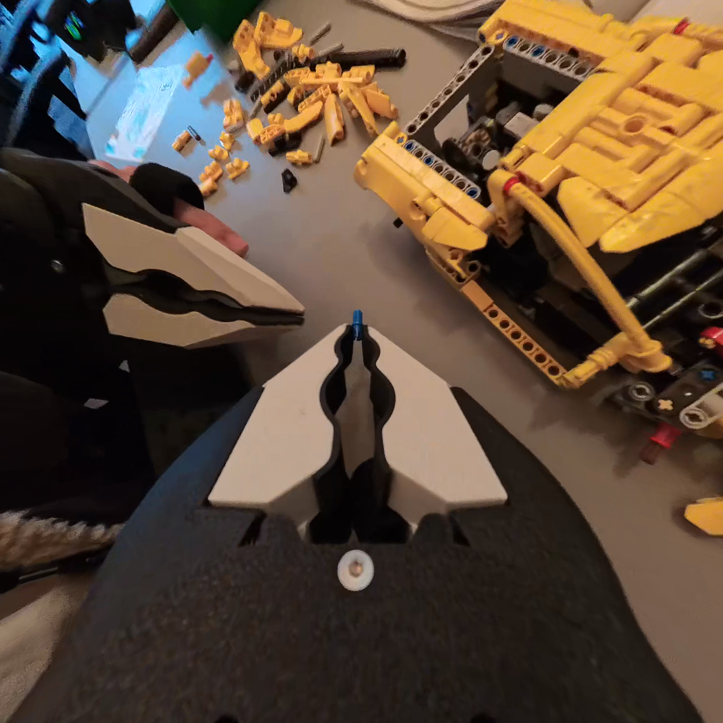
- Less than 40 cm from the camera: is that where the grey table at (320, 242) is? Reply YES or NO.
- YES
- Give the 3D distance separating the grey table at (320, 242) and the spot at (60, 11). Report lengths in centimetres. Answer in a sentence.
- A straight line from the grey table at (320, 242) to the spot at (60, 11) would be 72.0 cm long.
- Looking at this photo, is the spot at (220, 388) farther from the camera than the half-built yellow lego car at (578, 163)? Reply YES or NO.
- YES
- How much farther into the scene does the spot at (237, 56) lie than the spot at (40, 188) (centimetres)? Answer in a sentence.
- Along the optical axis, the spot at (237, 56) is offset behind the spot at (40, 188) by 20.2 cm.
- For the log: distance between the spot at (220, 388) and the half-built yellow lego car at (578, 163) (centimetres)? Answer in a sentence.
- Measured point to point, the spot at (220, 388) and the half-built yellow lego car at (578, 163) are 22.7 cm apart.
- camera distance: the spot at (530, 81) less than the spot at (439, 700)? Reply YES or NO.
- NO
